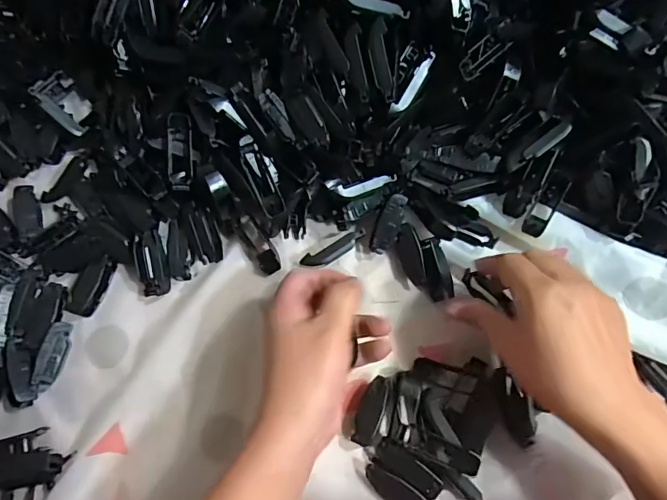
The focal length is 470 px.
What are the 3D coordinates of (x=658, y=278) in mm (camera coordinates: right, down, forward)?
(239, 21, 347)

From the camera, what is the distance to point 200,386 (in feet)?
1.132

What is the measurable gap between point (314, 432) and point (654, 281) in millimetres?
271

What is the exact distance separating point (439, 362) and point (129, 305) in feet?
0.792

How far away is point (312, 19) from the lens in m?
0.337

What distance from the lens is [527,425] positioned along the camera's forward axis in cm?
34.1

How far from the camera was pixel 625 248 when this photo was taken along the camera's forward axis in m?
0.353

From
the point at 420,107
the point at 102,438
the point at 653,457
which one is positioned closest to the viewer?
the point at 653,457

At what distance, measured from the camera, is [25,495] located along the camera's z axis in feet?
1.056

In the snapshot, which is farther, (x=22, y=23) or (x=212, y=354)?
(x=22, y=23)

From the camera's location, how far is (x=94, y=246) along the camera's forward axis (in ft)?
1.170

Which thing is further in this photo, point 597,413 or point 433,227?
point 433,227

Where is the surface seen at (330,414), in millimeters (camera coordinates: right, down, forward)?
(-1, 96, 275)

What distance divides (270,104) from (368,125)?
74 millimetres

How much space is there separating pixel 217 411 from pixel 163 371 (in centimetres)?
5.0

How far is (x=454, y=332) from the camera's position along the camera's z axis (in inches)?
14.36

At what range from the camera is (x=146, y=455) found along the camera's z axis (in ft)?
1.090

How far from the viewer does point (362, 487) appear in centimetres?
33.1

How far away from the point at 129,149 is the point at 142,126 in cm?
2.1

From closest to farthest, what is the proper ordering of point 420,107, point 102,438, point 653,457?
point 653,457
point 102,438
point 420,107

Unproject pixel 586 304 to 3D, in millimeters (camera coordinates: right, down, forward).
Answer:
(149, 32, 277)

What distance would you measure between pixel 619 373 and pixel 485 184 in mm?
162
